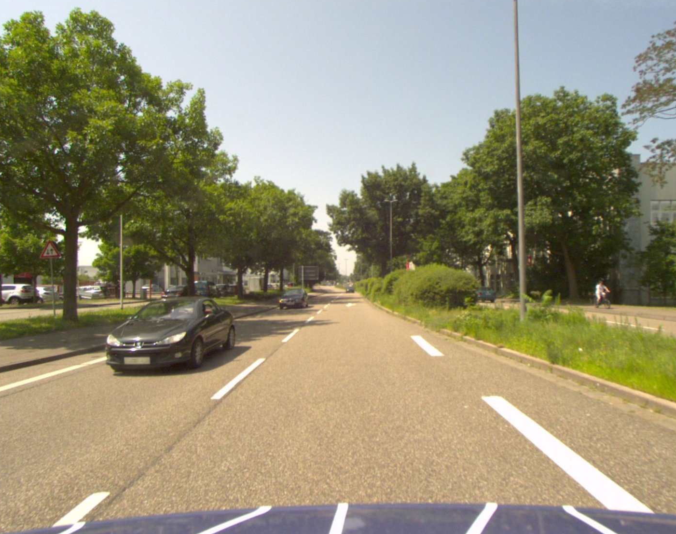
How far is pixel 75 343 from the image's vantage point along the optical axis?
12.7 m

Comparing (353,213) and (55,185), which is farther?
(353,213)

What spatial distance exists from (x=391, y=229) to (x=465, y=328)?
1708 inches

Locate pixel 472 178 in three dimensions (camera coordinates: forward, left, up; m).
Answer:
(39.39, -12.10, 7.84)

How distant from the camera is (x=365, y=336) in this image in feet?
44.0

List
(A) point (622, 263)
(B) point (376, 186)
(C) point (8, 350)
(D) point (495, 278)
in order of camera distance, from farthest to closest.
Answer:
(D) point (495, 278)
(B) point (376, 186)
(A) point (622, 263)
(C) point (8, 350)

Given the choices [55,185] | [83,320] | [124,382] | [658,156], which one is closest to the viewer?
[124,382]

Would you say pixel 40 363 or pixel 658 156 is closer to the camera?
pixel 40 363

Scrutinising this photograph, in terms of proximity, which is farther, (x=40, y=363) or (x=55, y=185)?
(x=55, y=185)

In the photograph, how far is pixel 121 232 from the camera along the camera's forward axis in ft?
74.8

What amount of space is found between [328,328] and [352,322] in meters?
2.21

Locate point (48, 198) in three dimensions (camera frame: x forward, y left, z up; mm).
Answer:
(14795, 9552, 2250)

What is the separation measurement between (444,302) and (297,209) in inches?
829

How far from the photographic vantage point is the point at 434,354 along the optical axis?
9.63 meters

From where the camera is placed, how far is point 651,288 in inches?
1413

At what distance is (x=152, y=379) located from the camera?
8.12 meters

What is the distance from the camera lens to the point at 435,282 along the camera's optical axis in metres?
18.4

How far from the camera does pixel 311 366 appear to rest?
8909 millimetres

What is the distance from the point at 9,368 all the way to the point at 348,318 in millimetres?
13052

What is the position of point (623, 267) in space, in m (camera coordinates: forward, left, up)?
(39.68, -26.11, -0.03)

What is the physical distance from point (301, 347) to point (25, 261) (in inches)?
1025

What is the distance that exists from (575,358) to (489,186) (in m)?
26.7

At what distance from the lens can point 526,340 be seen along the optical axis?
9.00 metres
